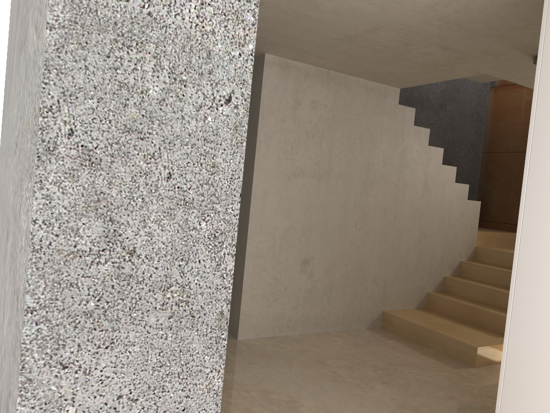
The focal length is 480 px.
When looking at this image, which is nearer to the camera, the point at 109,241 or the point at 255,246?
the point at 109,241

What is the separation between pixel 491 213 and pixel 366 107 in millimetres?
3119

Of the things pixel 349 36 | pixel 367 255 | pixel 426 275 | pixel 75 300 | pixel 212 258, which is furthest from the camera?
pixel 426 275

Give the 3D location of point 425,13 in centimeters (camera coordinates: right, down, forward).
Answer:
(91, -117, 288)

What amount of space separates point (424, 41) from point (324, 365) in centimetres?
255

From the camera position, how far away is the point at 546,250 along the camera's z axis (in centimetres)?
202

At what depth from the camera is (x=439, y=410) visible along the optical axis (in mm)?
3167

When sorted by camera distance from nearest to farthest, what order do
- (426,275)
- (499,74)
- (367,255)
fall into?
(499,74), (367,255), (426,275)

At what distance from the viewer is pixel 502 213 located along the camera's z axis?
21.5 ft

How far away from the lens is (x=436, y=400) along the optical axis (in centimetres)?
331

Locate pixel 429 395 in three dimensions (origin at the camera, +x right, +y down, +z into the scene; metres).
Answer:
(1.10, 1.34, 3.39)

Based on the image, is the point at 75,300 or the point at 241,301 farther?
the point at 241,301

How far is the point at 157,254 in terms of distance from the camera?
0.47 metres

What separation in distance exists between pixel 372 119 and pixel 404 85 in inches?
18.3

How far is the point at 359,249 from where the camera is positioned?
481cm

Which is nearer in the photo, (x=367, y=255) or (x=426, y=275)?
(x=367, y=255)

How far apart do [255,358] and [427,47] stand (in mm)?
2708

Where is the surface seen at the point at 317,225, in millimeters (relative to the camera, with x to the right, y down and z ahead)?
(405, 181, 4517)

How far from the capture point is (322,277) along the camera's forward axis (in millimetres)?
4602

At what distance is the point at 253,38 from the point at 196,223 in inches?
8.1

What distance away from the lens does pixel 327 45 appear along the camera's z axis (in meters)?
3.70

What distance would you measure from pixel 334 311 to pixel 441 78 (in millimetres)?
2414

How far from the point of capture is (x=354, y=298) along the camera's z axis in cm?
483
